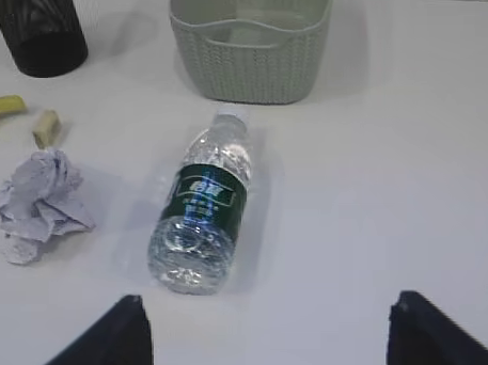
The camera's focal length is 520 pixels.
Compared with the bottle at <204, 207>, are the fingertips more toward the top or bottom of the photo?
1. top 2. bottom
2
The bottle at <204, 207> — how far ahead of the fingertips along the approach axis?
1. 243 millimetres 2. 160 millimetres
1
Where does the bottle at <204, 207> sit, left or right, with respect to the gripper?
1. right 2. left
2
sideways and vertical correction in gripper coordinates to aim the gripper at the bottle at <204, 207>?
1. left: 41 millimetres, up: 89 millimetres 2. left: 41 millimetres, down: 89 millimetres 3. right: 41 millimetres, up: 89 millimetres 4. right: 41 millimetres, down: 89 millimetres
2
